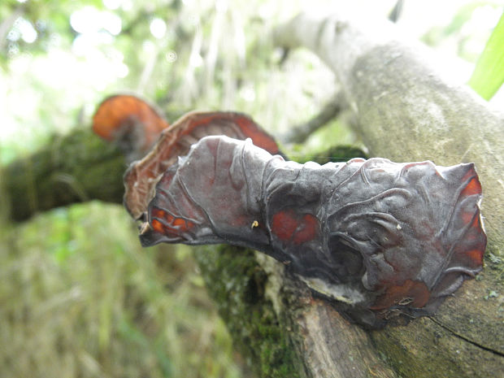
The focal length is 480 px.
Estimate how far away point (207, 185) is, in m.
0.10
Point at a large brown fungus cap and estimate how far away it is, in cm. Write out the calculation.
Location: (315, 215)
Endpoints: (132, 166), (480, 258)
Size in pixels = √((480 − 132)² + (258 − 166)²) = 360 px
True size ≈ 7.5 cm
Distance = focal length × true size ÷ size in pixels = 480 × 7.5 ÷ 360 = 10.0 cm
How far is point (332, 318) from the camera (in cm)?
10.7
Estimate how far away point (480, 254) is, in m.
0.09
